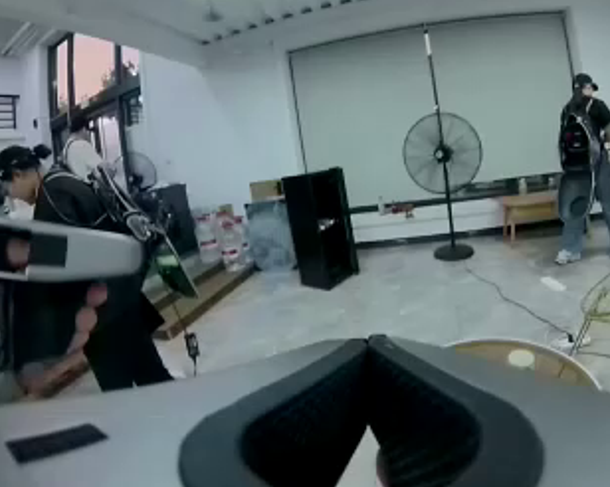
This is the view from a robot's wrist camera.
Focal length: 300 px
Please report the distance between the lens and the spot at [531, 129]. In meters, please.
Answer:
Approximately 2.733 meters.
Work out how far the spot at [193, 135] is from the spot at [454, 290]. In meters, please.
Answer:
~3.919 meters
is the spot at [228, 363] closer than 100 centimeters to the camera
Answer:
No.
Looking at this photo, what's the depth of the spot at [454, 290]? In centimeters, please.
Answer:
221.3 centimeters from the camera.
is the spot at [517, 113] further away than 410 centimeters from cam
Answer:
No.
